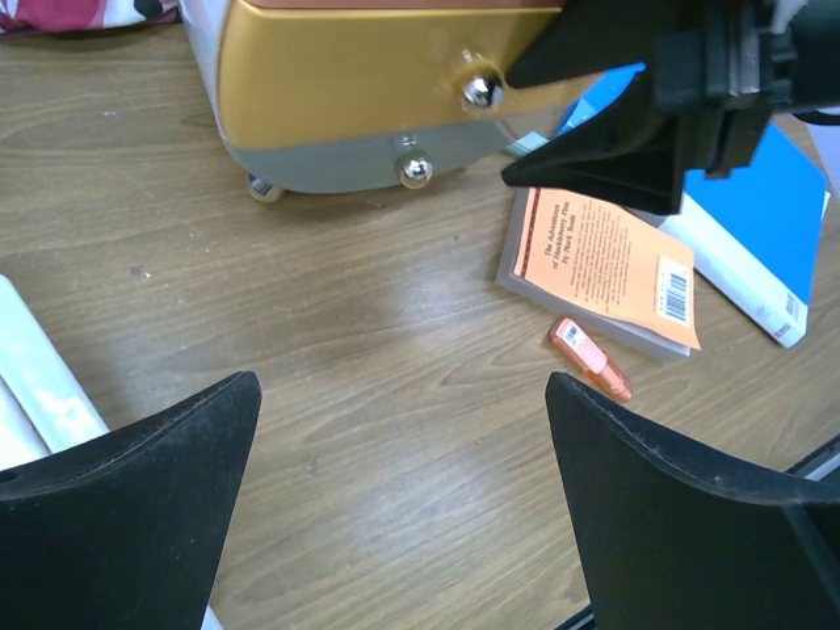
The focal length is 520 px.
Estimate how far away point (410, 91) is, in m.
0.232
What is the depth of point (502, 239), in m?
0.404
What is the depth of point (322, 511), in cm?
30.8
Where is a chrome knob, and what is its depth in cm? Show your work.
Location: (482, 92)
Opposite edges: (462, 91), (503, 91)
Apparent span = 503 - 462 = 41 px
Physical span ~ 2.0 cm
Depth = focal length * physical span / apparent span = 520 * 2.0 / 41 = 25.4 cm
